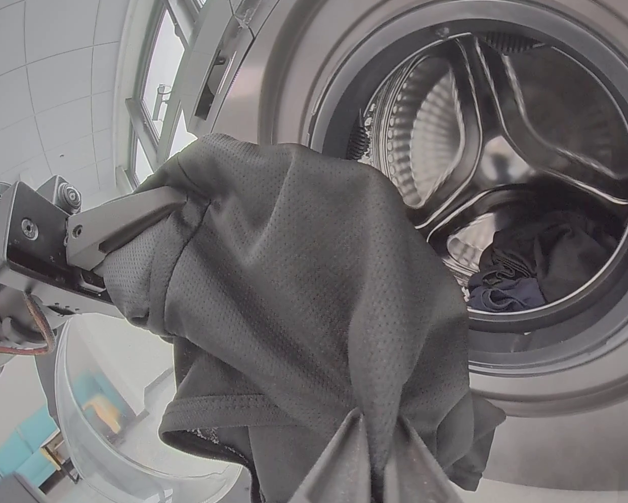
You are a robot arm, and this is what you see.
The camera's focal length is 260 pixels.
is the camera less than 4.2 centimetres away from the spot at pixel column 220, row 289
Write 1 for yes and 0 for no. 0
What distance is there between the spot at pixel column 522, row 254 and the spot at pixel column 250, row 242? 35.2 centimetres
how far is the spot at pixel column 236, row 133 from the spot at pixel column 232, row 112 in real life 2.7 centimetres
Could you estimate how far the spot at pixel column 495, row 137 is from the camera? 33.6 centimetres
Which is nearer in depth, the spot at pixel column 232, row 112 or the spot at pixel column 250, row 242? the spot at pixel column 250, row 242
